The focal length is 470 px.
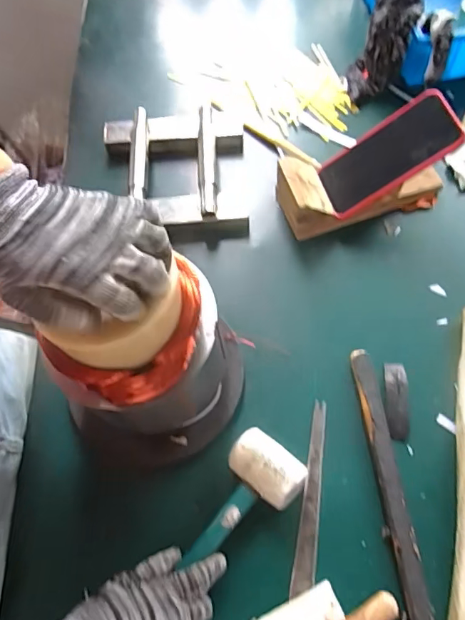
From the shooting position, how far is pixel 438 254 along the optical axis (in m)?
0.59

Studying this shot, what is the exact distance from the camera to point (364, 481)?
475mm

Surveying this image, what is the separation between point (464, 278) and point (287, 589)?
0.40m

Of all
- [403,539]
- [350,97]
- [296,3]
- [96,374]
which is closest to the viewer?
[96,374]

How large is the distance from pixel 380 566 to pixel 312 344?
0.23 meters

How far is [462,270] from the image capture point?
0.58m

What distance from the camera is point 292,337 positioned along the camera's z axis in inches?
21.41

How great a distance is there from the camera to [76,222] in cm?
30.2

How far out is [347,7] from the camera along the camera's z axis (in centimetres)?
84.8

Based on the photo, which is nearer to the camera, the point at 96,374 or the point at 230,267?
the point at 96,374

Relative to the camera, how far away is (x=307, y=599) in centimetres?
42.4

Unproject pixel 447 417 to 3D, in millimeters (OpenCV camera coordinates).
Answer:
(229, 114, 495)

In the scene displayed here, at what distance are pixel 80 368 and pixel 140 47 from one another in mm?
610

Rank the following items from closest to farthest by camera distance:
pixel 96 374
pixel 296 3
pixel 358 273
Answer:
pixel 96 374, pixel 358 273, pixel 296 3

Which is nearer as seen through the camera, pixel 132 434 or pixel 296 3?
pixel 132 434

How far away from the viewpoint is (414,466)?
1.576ft

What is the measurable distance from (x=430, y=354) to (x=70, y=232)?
0.41 m

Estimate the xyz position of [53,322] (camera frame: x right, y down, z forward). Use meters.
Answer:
(-0.117, 0.008, 0.307)

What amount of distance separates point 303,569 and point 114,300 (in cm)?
32.6

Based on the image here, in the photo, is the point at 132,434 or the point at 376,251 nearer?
the point at 132,434

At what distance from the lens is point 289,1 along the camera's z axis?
33.72 inches

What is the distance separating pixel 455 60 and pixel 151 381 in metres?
0.64

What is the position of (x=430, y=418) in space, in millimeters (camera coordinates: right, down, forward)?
(211, 116, 496)
